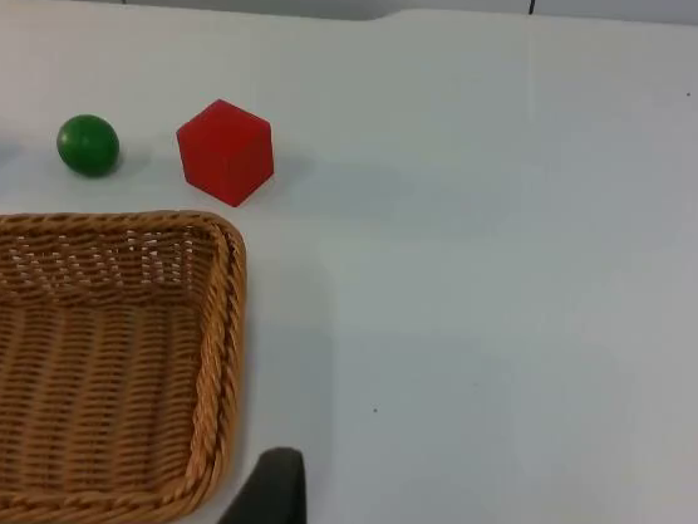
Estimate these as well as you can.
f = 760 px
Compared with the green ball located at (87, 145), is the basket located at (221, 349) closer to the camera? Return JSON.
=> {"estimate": true}
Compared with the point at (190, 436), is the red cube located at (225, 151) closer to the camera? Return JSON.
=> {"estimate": false}
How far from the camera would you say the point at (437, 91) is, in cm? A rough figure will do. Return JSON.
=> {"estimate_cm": 65}
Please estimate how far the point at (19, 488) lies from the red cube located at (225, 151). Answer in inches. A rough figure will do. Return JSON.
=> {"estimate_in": 10}
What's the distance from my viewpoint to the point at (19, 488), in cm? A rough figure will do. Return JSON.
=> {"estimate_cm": 39}
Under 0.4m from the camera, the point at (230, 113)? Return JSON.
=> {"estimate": false}
